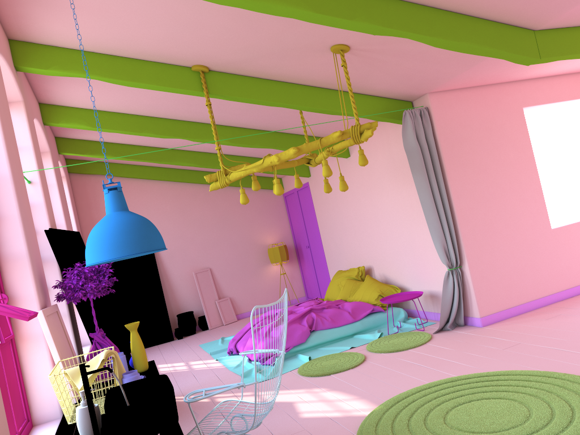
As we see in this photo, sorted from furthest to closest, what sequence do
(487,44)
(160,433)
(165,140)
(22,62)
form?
(165,140) > (22,62) > (487,44) > (160,433)

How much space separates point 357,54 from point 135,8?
85.8 inches

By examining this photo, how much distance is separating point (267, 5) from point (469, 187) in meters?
3.62

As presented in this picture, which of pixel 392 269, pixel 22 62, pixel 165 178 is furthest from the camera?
pixel 165 178

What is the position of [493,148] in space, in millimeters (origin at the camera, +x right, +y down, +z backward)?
(2589, -958, -6403)

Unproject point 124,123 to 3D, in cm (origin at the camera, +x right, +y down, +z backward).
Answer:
(-238, -144, -724)

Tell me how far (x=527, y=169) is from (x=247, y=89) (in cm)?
377

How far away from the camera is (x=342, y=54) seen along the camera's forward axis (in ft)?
16.4

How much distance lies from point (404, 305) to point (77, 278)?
205 inches

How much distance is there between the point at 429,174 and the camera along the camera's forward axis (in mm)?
6157

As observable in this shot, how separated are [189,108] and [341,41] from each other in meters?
2.82

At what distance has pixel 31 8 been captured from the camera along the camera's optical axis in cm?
441

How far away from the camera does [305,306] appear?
7981mm

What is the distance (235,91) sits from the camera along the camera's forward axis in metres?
5.72

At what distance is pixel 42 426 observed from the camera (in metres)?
3.42

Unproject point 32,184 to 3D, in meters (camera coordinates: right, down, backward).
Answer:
(-2.67, -0.40, -5.21)

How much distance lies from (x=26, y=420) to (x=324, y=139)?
134 inches

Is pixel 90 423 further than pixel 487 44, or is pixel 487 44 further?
pixel 487 44

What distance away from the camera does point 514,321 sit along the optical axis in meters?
6.03

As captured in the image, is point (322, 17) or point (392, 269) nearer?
point (322, 17)

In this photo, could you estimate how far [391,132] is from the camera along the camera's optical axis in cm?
708

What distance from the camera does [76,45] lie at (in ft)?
16.7

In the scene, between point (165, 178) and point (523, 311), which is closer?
point (523, 311)
